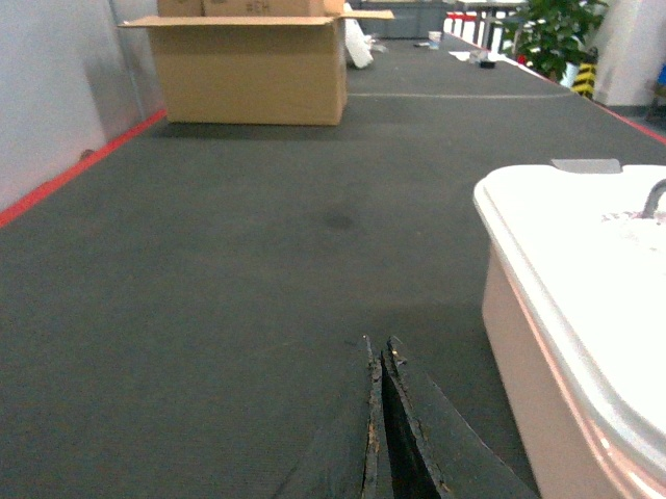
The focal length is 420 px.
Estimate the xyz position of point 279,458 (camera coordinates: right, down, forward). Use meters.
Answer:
(-0.050, 0.160, 0.335)

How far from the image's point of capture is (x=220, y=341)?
445 millimetres

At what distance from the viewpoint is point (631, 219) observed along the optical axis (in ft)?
1.049

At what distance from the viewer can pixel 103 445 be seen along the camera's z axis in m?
0.347

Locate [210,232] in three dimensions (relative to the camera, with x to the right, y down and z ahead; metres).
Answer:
(-0.200, -0.042, 0.639)

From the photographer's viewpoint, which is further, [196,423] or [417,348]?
[417,348]

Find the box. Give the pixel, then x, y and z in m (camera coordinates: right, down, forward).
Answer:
[562, 313], at (0.124, 0.030, 0.235)

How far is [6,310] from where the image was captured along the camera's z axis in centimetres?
49.2

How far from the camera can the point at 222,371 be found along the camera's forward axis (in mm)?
410

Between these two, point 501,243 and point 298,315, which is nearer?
point 501,243

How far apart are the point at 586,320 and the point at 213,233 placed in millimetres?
529

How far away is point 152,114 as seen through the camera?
3.982 feet

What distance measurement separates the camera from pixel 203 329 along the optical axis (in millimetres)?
461

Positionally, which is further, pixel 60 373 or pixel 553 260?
pixel 60 373

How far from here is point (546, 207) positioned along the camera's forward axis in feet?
1.109

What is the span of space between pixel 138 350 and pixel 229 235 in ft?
0.791

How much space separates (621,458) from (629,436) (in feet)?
0.034

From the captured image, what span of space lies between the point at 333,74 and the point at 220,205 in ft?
1.628
